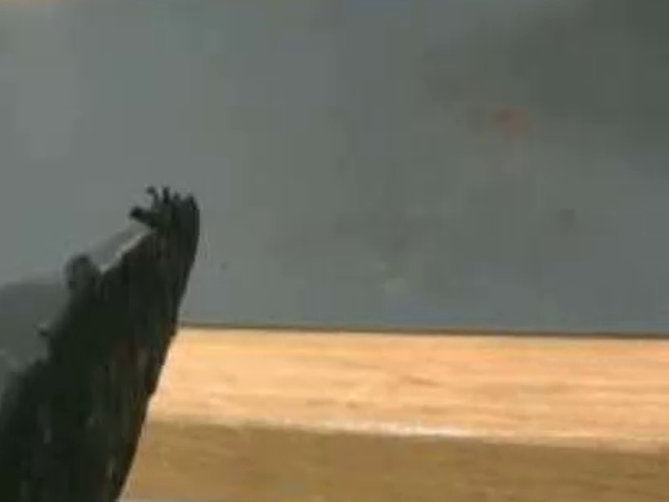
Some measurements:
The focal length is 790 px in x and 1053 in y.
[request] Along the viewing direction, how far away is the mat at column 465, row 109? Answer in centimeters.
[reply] The camera is 35.4 cm from the mat at column 465, row 109.
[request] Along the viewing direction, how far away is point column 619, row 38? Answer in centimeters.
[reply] The camera is 38.6 cm from point column 619, row 38.
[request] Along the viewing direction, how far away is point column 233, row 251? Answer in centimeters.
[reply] The camera is 29.6 cm from point column 233, row 251.
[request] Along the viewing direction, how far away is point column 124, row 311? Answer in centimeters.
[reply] The camera is 11.3 cm from point column 124, row 311.
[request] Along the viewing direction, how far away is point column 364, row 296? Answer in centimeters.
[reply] The camera is 25.8 cm from point column 364, row 296.
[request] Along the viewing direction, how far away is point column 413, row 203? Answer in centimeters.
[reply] The camera is 29.7 cm from point column 413, row 203.
